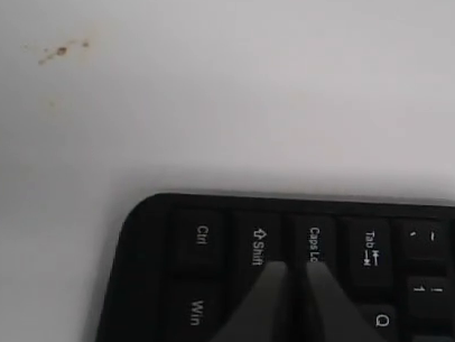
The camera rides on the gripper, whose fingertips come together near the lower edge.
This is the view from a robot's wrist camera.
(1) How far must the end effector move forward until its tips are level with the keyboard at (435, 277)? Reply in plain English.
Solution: The keyboard: 0.060 meters.
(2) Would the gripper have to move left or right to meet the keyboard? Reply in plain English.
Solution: Right.
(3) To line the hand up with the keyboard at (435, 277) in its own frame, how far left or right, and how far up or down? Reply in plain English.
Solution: Shift 0.048 meters to the right and 0.022 meters down.
